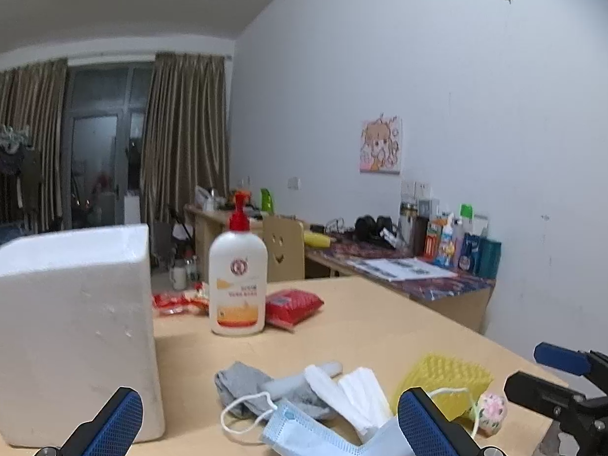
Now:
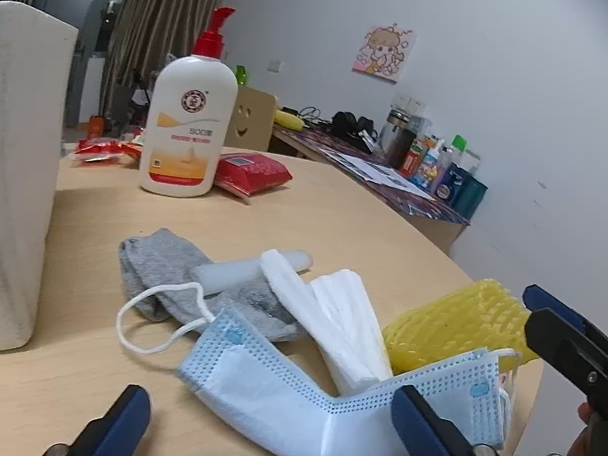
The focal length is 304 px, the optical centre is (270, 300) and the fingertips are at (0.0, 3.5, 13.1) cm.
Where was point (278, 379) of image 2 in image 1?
[318, 437]
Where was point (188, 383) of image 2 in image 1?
[267, 444]
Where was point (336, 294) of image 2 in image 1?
[355, 384]
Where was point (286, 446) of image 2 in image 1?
out of view
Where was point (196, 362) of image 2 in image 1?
[270, 429]
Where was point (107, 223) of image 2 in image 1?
[195, 360]
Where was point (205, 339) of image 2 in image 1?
[274, 418]
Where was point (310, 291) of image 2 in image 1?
[339, 386]
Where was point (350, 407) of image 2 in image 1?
[365, 448]
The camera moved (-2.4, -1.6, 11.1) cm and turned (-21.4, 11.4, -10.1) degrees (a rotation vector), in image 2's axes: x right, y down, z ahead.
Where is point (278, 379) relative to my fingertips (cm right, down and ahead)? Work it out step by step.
Match in image 1: (318, 437)
Lens distortion: too large to triangulate
Depth ≈ 13.4 cm
Right of the camera = (x − centre x) × depth / focal length = (278 − 270) × 13.4 / 304 = 0.4 cm
Down from the camera = (y − centre y) × depth / focal length = (379 − 300) × 13.4 / 304 = 3.5 cm
Offset = (right, down, depth) − fingertips = (0.4, 3.5, 13.4) − (0.0, 3.5, 13.1) = (0.4, 0.0, 0.3) cm
Is that point where the fingertips would close? yes
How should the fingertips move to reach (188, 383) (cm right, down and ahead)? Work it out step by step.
Match in image 1: (267, 444)
Lens distortion: too large to triangulate
Depth ≈ 11.5 cm
Right of the camera ≈ -3.3 cm
Down from the camera ≈ 3.3 cm
Offset = (right, down, depth) − fingertips = (-3.3, 3.3, 11.5) − (0.0, 3.5, 13.1) = (-3.3, -0.2, -1.6) cm
Is that point where the fingertips would close? maybe
